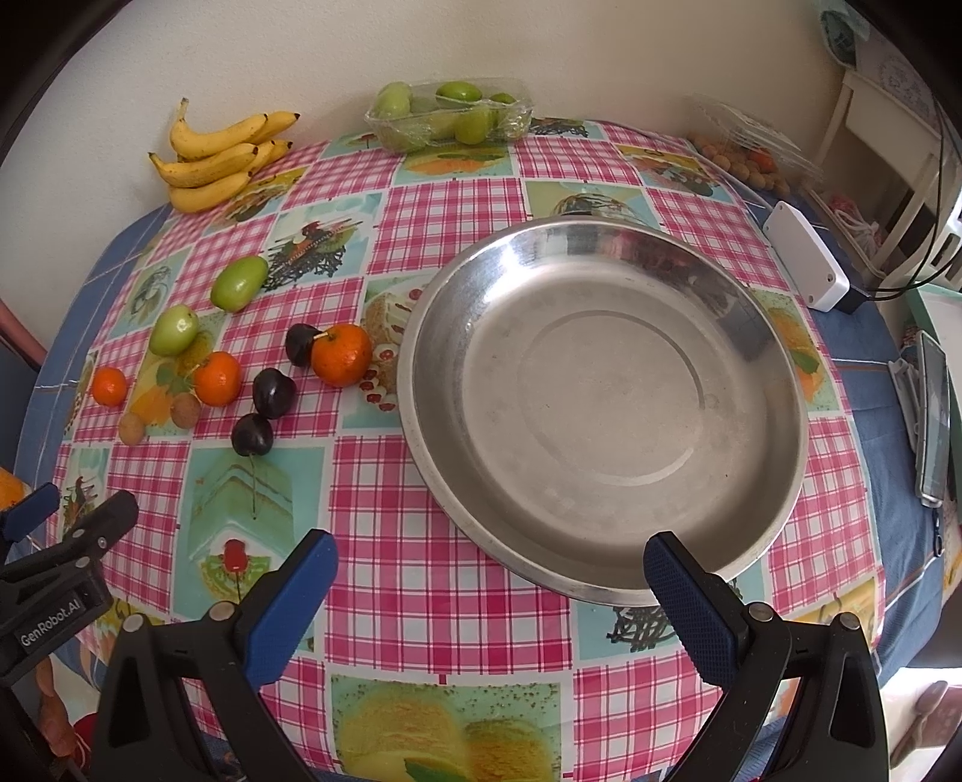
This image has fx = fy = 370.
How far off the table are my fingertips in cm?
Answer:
4.8 cm
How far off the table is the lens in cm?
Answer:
18.1 cm
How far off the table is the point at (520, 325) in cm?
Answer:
0.0 cm
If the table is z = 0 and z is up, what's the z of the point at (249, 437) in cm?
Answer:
1.6 cm
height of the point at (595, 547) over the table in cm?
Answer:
0.0 cm
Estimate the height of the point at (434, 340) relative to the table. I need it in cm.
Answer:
2.2 cm
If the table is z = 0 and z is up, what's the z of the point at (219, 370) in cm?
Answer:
2.6 cm
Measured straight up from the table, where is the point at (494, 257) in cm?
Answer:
2.5 cm
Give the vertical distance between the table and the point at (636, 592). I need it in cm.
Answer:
3.3 cm
